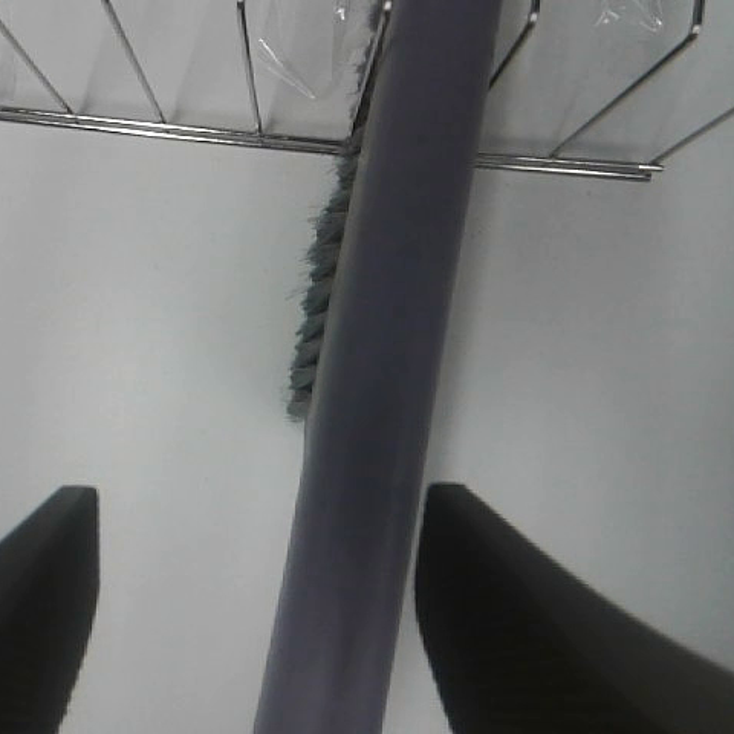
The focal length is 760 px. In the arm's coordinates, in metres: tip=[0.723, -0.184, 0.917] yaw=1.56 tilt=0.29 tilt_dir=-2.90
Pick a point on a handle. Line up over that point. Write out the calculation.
Handle: at (396, 384)
Going straight down, the gripper lands at: (281, 383)
Offset right in the picture ≈ 0.029 m
Offset up in the picture ≈ 0.016 m
Picture right, in the arm's axes = (cos(yaw), sin(yaw)) = (cos(1.56), sin(1.56)) = (0.011, 1.000)
Picture up, in the arm's axes = (-sin(yaw), cos(yaw)) = (-1.000, 0.011)
Move = offset right × picture right + offset up × picture up = 0.029 × (0.011, 1.000) + 0.016 × (-1.000, 0.011) = (-0.016, 0.029) m
Target = tip + move = (0.723, -0.184) + (-0.016, 0.029) = (0.707, -0.155) m
Distance to move = √((-0.016)² + 0.029²) = 0.033 m
Already lined up (within 0.02 m)? 0.033 ≥ 0.02, so no
